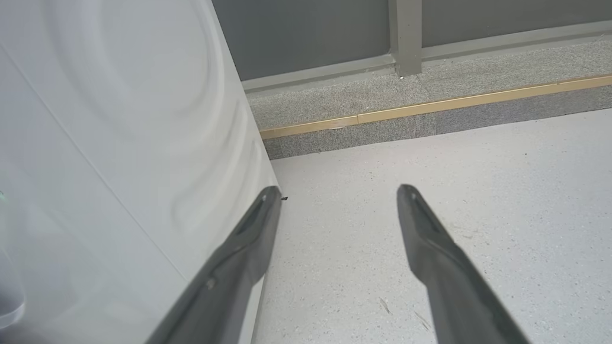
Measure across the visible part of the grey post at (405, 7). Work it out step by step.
Physical size ≈ 9.9 cm
Edge pixels: (388, 7), (421, 7)
Size in the image = 421 - 388 = 33 px
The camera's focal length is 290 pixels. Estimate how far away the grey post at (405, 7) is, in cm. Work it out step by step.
Distance from the camera = focal length * physical size / size in the image = 290 * 9.9 / 33 = 87.0 cm
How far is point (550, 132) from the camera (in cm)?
84.1
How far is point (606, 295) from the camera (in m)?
0.465
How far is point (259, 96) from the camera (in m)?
1.058
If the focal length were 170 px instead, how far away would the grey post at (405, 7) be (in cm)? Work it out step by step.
Distance from the camera = focal length * physical size / size in the image = 170 * 9.9 / 33 = 51.0 cm
